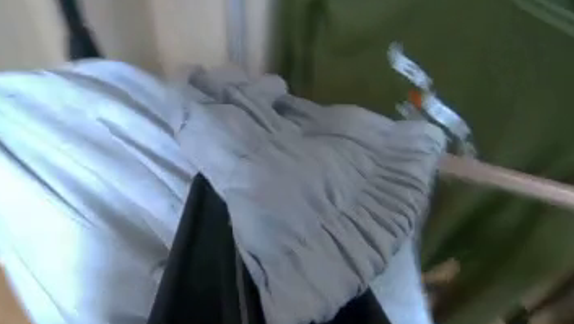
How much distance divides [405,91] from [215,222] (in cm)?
43.1

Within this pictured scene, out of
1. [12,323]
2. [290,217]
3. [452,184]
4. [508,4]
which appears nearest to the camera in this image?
[290,217]

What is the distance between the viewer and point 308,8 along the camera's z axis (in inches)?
23.67

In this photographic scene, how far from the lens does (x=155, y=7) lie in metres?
0.732

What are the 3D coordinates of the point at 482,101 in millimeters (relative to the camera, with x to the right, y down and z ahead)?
(139, -43, 414)

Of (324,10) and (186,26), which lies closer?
(324,10)

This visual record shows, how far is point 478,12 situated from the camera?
1.294 ft

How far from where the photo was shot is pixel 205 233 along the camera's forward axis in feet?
0.308

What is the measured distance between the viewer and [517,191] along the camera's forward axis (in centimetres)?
40.2

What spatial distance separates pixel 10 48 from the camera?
2.437ft

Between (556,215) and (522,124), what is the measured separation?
0.068 metres

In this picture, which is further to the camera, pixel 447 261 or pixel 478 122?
pixel 447 261

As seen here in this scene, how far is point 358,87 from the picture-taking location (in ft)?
1.911

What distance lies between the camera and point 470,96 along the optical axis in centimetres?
42.6

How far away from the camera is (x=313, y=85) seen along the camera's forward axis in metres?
0.691

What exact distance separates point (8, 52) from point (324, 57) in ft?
1.527

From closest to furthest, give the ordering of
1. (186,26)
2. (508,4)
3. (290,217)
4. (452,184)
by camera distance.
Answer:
(290,217), (508,4), (452,184), (186,26)

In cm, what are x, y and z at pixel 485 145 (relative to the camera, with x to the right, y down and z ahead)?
(14.5, -1.1, 42.4)

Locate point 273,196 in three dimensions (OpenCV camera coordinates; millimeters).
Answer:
(-3, 6, 95)

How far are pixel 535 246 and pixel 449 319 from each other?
0.152 m

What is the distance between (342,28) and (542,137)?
256 millimetres

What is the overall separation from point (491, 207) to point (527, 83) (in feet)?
0.348

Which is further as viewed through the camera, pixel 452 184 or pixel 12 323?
pixel 12 323
